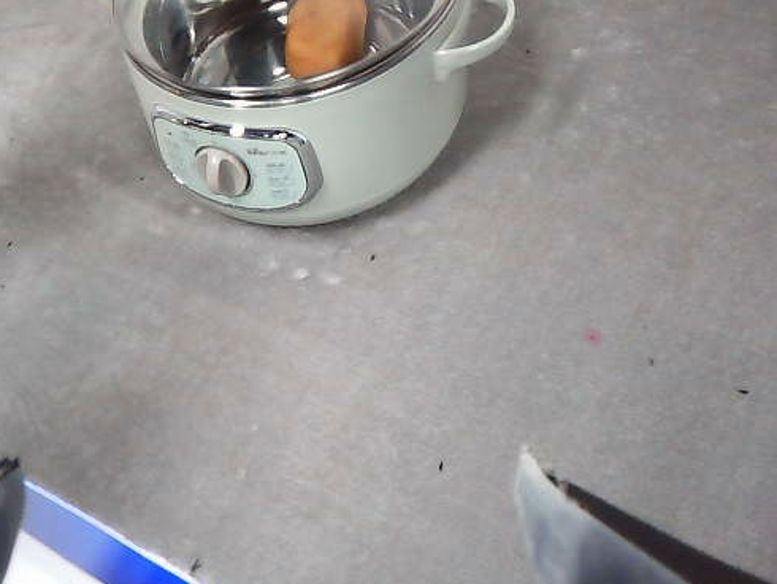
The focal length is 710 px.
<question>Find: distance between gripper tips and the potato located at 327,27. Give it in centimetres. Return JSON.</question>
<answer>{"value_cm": 44.9}</answer>
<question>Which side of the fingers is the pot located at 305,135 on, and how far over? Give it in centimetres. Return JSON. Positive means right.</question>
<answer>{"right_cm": 1.3}</answer>
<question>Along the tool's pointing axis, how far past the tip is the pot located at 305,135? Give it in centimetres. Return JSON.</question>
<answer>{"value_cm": 34.5}</answer>
